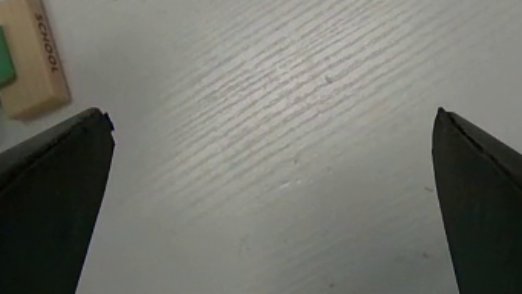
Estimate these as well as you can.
(1) If the gripper's shell got scuffed by the tan block near [39, 89], which side, left or right in the camera's view, would the scuff most likely be on?
Solution: left
(2) Suppose the picture is rotated 270 degrees counterclockwise. Is the tan block near [39, 89] then in the bottom or top half?
Solution: top
